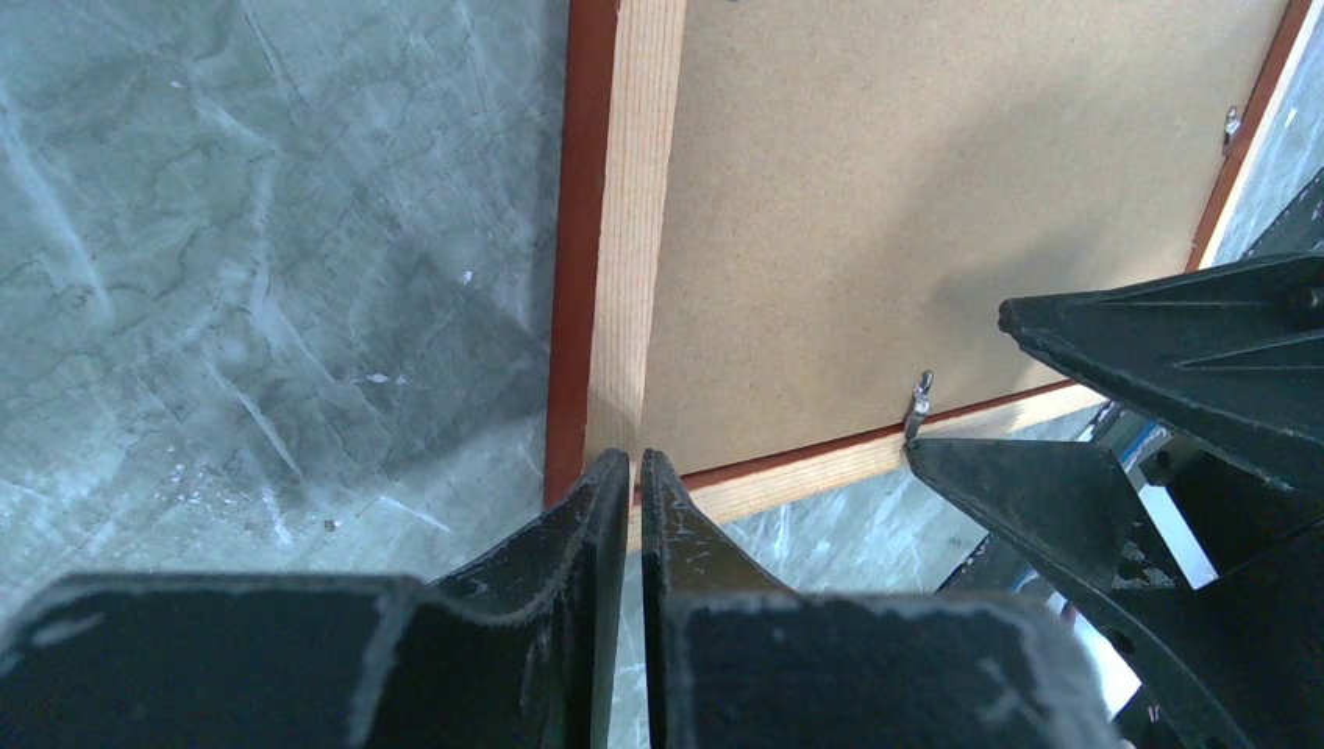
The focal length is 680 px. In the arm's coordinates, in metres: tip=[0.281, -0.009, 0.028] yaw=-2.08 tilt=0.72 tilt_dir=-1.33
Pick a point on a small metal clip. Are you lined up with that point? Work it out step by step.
Small metal clip: at (917, 412)
Spot straight below the gripper: (584, 415)
Gap right in the image ≈ 0.112 m
Gap up in the image ≈ -0.022 m
Image right, in the arm's axes = (cos(yaw), sin(yaw)) = (cos(-2.08), sin(-2.08)) = (-0.487, -0.873)
Image up, in the arm's axes = (-sin(yaw), cos(yaw)) = (0.873, -0.487)
Move = gap right × image right + gap up × image up = 0.112 × (-0.487, -0.873) + (-0.022) × (0.873, -0.487) = (-0.074, -0.087) m
New position = tip + move = (0.281, -0.009) + (-0.074, -0.087) = (0.207, -0.096) m
Length of the move = √((-0.074)² + (-0.087)²) = 0.114 m
Lined up (within 0.02 m)? 0.114 ≥ 0.02, so no
